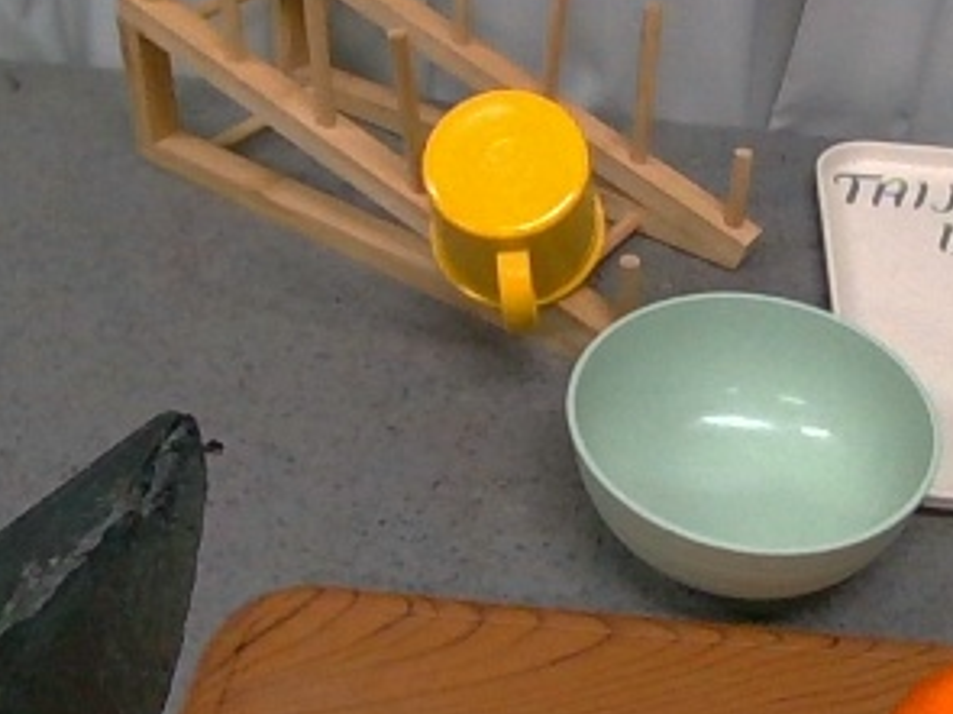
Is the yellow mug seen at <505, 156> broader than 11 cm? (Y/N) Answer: N
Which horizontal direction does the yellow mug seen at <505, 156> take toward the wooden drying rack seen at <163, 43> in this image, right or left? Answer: left
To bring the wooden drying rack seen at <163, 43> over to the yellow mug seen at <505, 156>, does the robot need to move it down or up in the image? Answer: down
